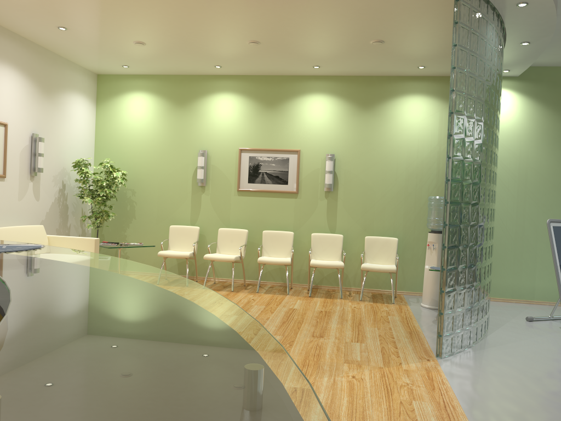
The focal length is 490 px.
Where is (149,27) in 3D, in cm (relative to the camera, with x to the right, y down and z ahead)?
(-156, -219, 580)

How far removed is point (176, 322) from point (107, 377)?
0.25 metres

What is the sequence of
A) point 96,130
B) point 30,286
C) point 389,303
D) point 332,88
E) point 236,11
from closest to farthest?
1. point 30,286
2. point 236,11
3. point 389,303
4. point 332,88
5. point 96,130

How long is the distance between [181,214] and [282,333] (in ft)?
12.0

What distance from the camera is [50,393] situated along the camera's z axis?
0.49 m

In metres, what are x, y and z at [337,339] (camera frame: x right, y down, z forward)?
(0.56, 1.28, 4.82)

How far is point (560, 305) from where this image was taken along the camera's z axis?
7.12 m

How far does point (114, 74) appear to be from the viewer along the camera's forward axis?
8.16 meters

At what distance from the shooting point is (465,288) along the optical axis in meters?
4.59

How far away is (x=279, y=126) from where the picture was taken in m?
7.75

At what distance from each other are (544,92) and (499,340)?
4.04 metres

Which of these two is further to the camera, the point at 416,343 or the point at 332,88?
the point at 332,88

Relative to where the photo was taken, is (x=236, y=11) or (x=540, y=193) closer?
(x=236, y=11)

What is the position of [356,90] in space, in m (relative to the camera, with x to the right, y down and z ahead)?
(1.18, -1.87, 7.55)

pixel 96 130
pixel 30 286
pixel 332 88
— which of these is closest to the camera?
pixel 30 286

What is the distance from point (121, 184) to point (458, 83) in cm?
578

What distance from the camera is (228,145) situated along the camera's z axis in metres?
7.88

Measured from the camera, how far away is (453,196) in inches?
172

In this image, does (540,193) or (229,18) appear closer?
(229,18)

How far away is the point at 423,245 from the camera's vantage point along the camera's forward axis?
7420 millimetres

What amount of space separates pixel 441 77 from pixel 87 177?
5557 millimetres

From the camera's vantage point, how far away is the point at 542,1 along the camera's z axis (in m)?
4.62

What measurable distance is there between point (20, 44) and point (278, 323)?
4.90 meters
